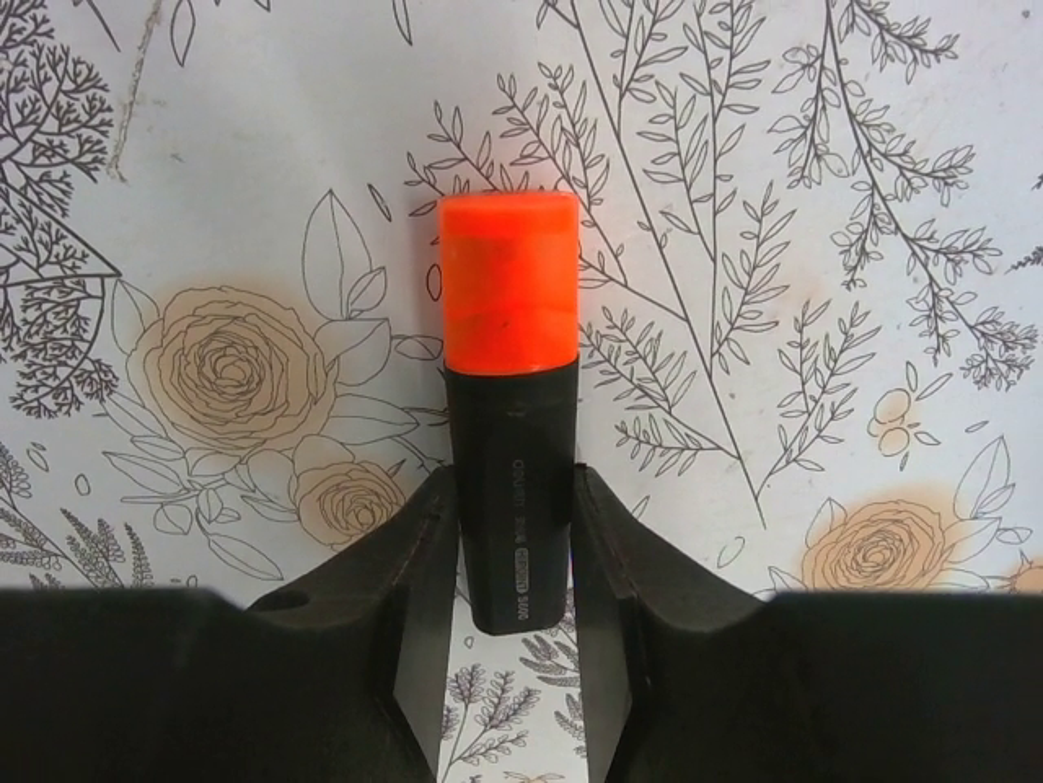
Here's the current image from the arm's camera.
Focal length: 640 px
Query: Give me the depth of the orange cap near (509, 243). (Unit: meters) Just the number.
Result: 0.113
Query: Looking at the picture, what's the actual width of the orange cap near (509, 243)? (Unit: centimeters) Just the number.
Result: 2.5
